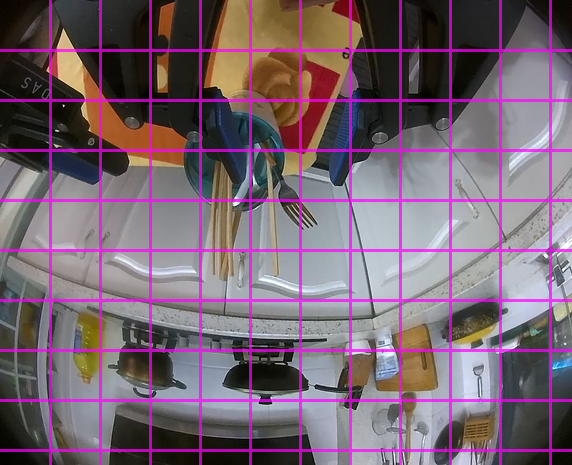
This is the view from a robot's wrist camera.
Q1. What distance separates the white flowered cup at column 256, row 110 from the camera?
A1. 222 millimeters

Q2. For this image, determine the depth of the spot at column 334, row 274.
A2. 677 millimeters

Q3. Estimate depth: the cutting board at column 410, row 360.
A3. 672 millimeters

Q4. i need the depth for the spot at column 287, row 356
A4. 763 millimeters

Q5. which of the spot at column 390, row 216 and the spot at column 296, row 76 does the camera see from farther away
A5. the spot at column 390, row 216

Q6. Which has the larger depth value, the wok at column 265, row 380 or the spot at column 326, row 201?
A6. the spot at column 326, row 201

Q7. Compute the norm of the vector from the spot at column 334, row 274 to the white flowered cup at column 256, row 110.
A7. 561 millimeters

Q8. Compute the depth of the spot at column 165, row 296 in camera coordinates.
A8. 489 millimeters

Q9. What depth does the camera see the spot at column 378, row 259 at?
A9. 665 millimeters

